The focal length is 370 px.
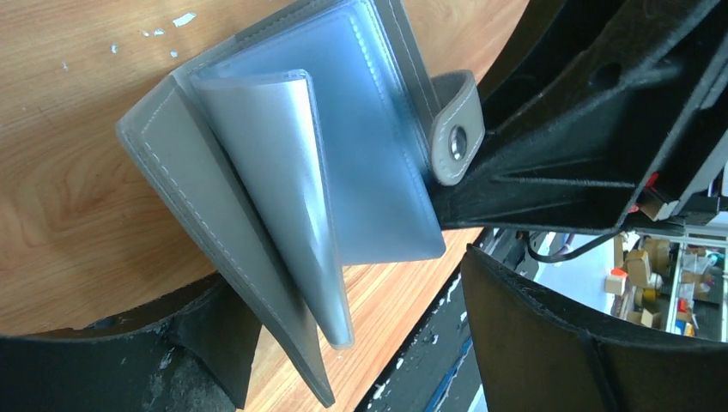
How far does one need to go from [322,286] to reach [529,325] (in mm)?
53

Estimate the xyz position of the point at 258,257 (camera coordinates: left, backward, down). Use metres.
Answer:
(0.033, -0.108, 0.014)

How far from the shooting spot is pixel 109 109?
11.7 centimetres

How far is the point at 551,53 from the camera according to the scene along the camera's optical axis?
13.2cm

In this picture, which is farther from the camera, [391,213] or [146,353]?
[391,213]

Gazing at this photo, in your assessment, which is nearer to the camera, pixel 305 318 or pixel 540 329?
pixel 540 329

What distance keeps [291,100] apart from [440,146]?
4.3 cm

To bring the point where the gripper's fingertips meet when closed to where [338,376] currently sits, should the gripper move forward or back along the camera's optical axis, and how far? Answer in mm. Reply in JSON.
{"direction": "forward", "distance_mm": 55}

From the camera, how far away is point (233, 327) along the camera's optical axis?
0.345 feet

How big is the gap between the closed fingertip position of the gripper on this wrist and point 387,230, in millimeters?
25

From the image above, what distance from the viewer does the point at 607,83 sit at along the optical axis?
0.11 meters

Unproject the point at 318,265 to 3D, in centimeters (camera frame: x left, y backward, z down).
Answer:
(1.4, -10.1, 1.5)

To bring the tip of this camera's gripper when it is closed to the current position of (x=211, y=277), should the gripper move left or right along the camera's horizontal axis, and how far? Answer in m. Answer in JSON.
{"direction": "left", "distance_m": 0.044}

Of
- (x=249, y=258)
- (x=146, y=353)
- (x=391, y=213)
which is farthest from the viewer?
(x=391, y=213)

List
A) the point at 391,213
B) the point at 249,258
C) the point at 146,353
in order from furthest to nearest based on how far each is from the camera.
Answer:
the point at 391,213 → the point at 249,258 → the point at 146,353

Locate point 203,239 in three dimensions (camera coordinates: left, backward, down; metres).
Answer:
(0.040, -0.089, 0.007)

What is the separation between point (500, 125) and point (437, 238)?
4.5 cm

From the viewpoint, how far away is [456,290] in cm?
29.6

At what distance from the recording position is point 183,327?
0.08 meters

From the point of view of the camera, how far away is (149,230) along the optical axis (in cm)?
12.8

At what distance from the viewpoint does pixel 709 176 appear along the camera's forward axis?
0.13 meters

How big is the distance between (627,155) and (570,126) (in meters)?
0.03

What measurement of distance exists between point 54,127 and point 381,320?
0.18 meters

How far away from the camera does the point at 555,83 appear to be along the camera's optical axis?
0.390ft

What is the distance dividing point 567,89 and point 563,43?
0.089 feet

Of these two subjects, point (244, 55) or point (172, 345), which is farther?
point (244, 55)

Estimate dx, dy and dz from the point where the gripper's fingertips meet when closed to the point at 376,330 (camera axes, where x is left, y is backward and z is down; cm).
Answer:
(-0.5, -7.6, 5.6)
